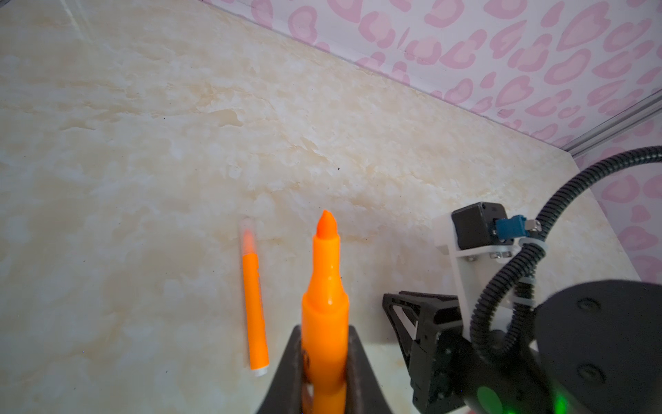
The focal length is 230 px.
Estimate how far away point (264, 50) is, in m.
0.392
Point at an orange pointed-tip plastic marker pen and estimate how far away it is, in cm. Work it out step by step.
Location: (325, 302)
Edge pixels: (302, 311), (348, 312)
Span in the image = sqrt((348 - 302)^2 + (312 - 311)^2) = 46 px
Physical span ≈ 1.4 cm
Distance = focal length * physical span / span in the image = 230 * 1.4 / 46 = 7.0 cm
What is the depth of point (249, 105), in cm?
32.9
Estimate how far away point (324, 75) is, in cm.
41.5
